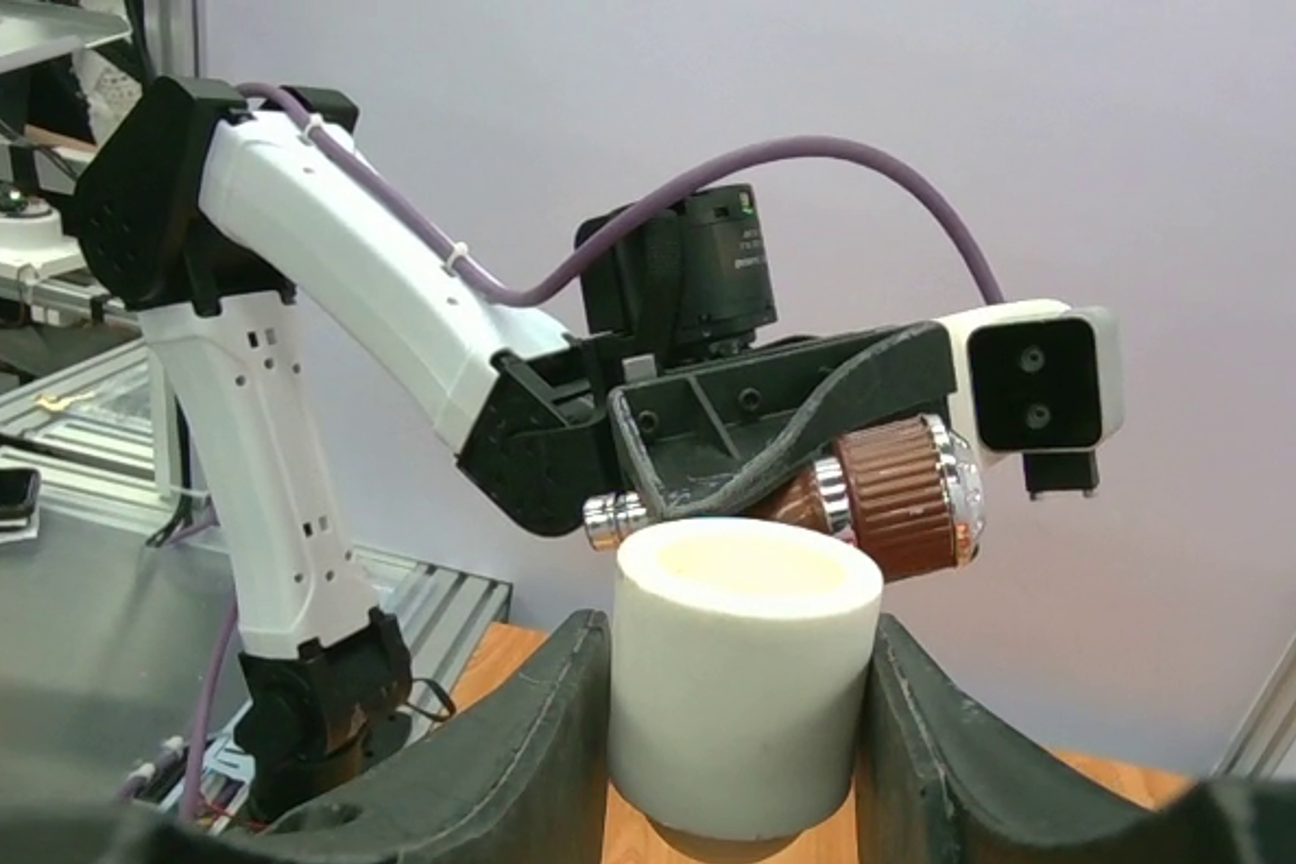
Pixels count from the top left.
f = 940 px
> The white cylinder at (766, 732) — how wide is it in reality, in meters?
It measures about 0.030m.
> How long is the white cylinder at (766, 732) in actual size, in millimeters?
around 43mm
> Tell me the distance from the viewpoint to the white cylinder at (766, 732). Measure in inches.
It's roughly 4.3in from the lens.
